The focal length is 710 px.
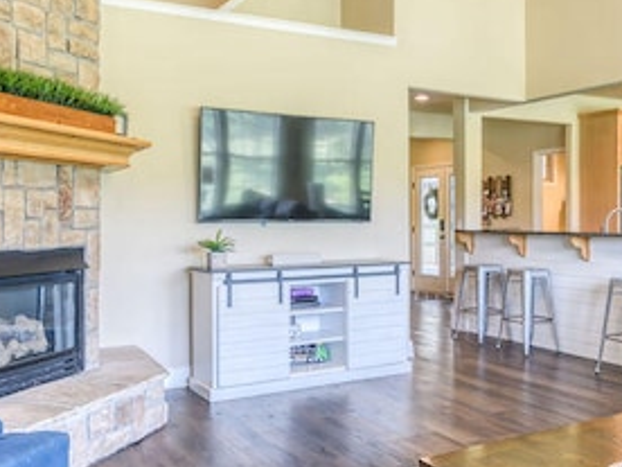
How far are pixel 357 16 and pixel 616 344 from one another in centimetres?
387

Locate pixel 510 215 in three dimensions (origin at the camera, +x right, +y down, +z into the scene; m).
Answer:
(2.75, -0.24, 9.47)

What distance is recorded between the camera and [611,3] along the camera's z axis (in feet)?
19.4

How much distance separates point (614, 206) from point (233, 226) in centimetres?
470

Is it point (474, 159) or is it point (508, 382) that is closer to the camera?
point (508, 382)

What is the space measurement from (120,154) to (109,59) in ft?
3.64

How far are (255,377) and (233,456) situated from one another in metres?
1.25

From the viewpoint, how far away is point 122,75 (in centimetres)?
523

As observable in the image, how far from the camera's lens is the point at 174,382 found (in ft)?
17.5

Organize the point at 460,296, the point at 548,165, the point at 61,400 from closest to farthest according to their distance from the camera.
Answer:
the point at 61,400 < the point at 460,296 < the point at 548,165

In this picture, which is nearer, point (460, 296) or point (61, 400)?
point (61, 400)

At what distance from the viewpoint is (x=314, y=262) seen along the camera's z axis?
17.8 feet

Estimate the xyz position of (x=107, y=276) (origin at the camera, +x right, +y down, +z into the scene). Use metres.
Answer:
(-1.41, 0.31, 5.21)

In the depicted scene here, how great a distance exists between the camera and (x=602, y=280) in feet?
19.1

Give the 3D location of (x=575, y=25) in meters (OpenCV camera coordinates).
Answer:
(2.43, -1.90, 6.28)

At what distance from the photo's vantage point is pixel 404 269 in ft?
18.5

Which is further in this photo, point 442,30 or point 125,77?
point 442,30

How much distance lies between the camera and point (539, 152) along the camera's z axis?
29.4 feet

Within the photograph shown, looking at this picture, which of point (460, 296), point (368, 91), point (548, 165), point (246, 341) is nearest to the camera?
point (246, 341)

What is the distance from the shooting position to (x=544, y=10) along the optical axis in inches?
262

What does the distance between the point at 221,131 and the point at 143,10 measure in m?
1.00

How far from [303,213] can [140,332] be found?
4.96ft

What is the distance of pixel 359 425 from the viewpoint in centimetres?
422
